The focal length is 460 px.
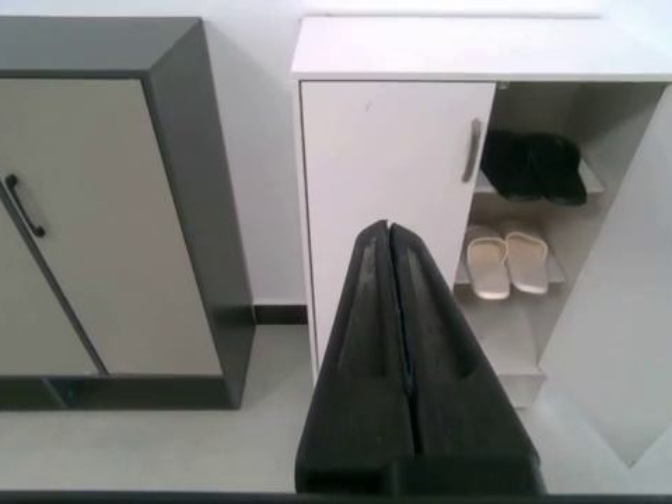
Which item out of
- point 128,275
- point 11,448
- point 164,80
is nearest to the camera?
point 164,80

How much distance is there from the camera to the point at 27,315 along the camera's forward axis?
851 mm

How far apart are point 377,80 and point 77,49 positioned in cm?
41.2

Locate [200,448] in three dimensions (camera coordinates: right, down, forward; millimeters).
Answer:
(-290, 422, 993)

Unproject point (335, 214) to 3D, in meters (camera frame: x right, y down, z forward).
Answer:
(-0.002, -0.056, 0.703)

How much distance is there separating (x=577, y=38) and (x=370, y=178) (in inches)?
14.53

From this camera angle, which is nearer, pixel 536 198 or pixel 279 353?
pixel 536 198

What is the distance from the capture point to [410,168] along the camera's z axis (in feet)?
2.13

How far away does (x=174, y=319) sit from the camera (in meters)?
0.85

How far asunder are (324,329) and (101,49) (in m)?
0.55

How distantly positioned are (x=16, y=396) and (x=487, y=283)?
3.400 ft

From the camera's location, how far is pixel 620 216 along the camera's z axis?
682 millimetres

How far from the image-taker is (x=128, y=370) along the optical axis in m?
0.95

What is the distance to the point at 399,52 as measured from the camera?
24.47 inches

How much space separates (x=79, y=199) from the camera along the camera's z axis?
2.253ft

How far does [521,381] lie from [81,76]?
1.00 metres

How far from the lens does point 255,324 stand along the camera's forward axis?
121.8 centimetres

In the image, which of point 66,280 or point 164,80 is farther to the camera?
point 66,280

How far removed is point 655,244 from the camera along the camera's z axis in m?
0.63

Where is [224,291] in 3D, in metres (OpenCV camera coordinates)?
(-0.222, 0.080, 0.927)

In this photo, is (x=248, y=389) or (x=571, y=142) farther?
(x=248, y=389)

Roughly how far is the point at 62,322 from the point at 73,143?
15.40 inches

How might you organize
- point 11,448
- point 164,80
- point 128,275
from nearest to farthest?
point 164,80
point 128,275
point 11,448
